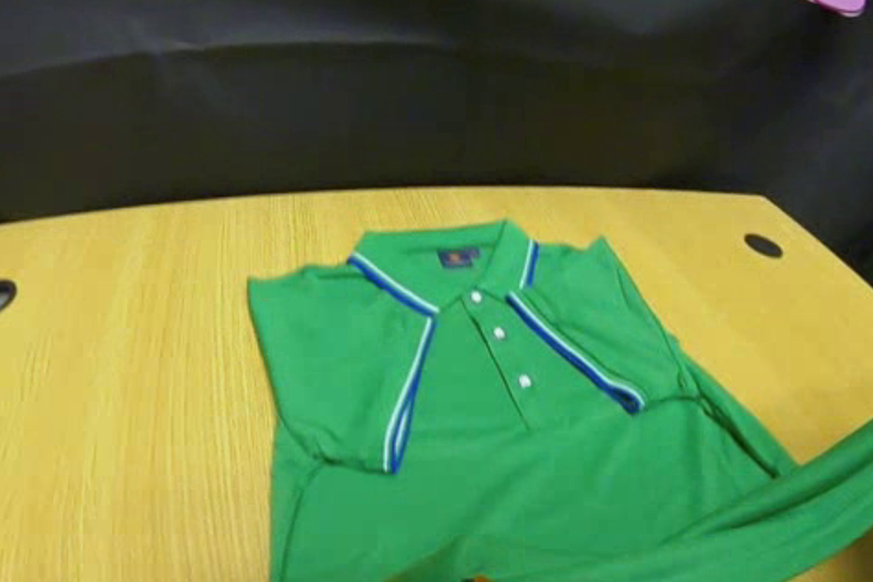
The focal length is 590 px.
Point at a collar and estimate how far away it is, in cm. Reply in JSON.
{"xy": [387, 253], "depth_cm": 50.6}
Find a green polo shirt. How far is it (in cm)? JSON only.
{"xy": [518, 446], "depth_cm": 35.7}
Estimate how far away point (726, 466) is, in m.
0.357
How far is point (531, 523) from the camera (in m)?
0.314
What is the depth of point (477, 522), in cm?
31.2
